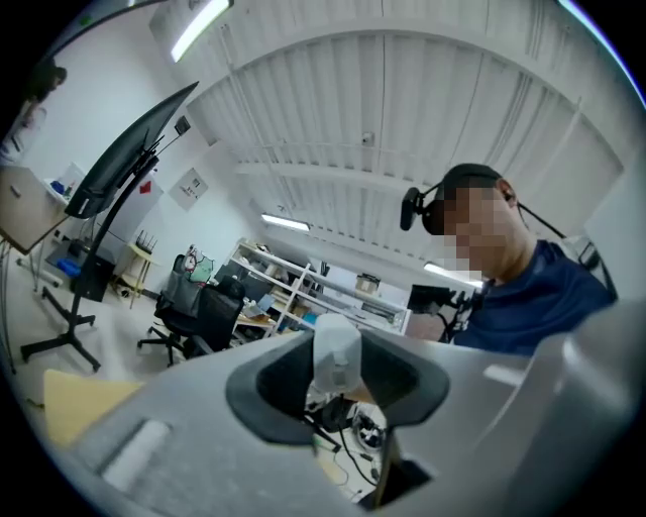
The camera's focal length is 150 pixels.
The point at column 274, row 127 appears at a camera distance of 5.3 feet.
Between the charger seen at column 337, row 348 and the point at column 311, row 312, the lens is nearest to the charger seen at column 337, row 348.
The distance from the camera to the point at column 251, row 158 is 7.3 feet.
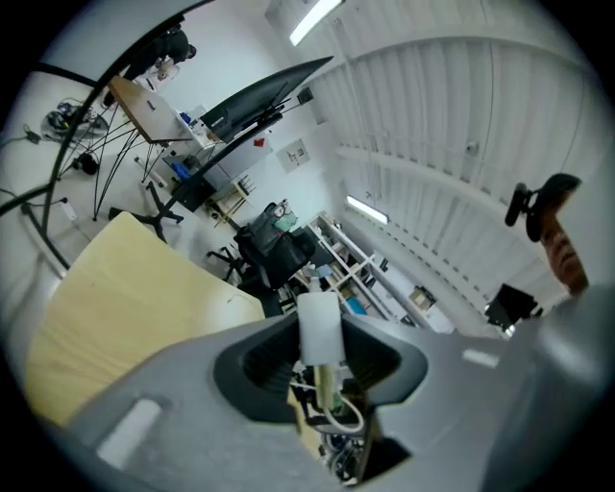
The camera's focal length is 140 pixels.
The charger seen at column 321, row 325 appears at a camera distance of 0.3 feet.
Between the point at column 245, row 197 and the point at column 180, row 259, the lens is nearest to the point at column 180, row 259.
The distance from the camera to the point at column 275, row 264 is 4.8 feet.
